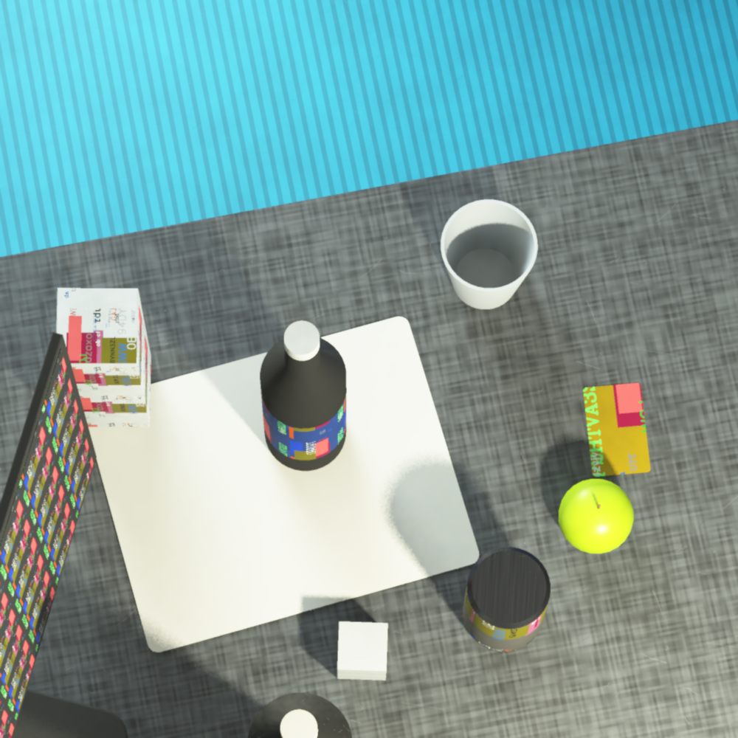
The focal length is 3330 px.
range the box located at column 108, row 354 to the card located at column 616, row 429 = 0.50 m
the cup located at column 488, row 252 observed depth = 3.13 m
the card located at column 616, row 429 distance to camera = 3.09 m
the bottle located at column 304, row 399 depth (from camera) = 2.88 m
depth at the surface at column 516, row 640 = 2.99 m
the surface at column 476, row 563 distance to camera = 2.94 m
